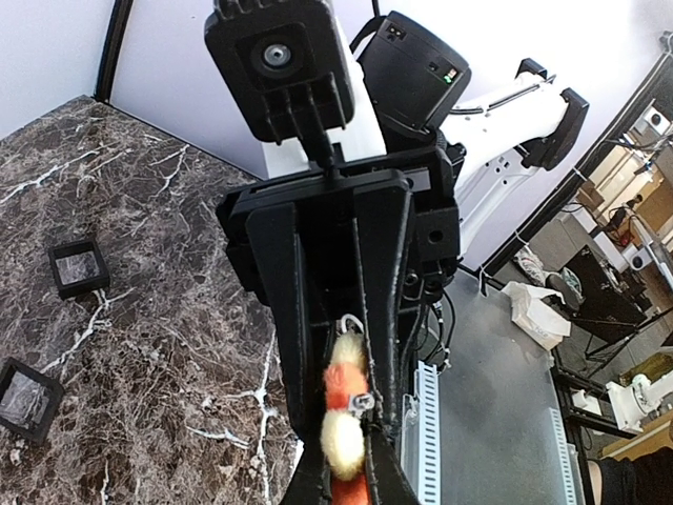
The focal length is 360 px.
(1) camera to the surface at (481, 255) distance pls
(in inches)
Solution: 32.1 in
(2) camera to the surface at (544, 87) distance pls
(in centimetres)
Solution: 31.1 cm
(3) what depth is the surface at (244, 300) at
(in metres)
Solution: 0.490 m
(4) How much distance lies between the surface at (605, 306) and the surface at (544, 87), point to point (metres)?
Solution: 3.340 m
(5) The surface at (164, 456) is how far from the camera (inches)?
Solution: 11.8 in
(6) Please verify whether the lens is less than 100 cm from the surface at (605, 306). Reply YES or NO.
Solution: NO
